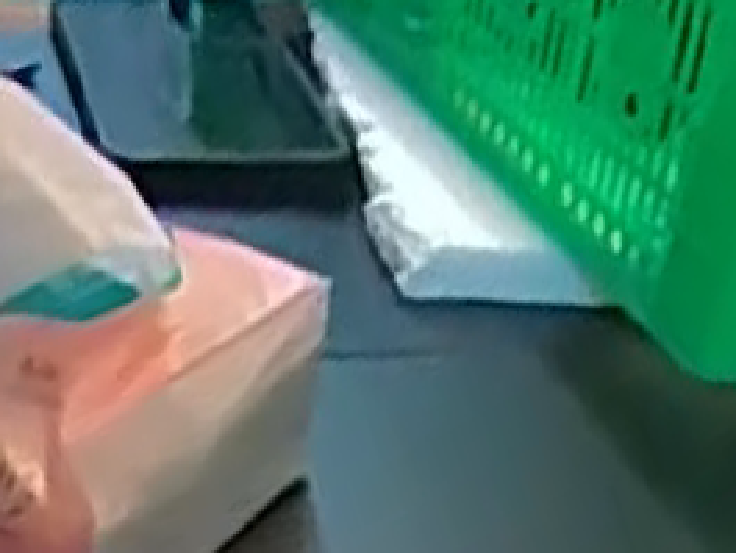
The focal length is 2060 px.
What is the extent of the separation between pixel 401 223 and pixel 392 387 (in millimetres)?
74

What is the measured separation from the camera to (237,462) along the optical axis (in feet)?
1.460

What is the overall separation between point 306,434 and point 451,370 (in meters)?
0.074

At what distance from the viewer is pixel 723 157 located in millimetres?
499

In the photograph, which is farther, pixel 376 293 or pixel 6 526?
pixel 376 293

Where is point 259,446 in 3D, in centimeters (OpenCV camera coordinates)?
(-2.4, 3.7, 45.7)

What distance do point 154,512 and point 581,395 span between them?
0.535 feet

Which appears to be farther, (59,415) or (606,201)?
(606,201)

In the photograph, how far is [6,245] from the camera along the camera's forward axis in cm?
42.6

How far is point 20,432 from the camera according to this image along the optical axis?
0.405 meters

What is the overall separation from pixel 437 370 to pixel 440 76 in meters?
0.158

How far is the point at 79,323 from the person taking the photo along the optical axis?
42.6cm

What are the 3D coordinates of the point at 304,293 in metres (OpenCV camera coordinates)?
(-0.014, 0.004, 0.453)

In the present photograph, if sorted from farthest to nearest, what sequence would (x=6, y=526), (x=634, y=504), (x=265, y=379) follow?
1. (x=634, y=504)
2. (x=265, y=379)
3. (x=6, y=526)

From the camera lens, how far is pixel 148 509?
16.34 inches

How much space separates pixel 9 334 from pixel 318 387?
0.391 feet

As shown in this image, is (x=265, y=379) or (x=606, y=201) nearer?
(x=265, y=379)

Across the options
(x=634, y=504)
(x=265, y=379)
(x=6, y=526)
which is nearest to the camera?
(x=6, y=526)

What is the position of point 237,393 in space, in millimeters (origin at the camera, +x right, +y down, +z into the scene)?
(-28, 25, 437)

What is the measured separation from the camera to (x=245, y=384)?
1.446ft

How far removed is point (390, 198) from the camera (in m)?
0.604

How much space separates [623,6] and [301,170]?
0.118 meters

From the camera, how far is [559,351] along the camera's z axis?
565 mm
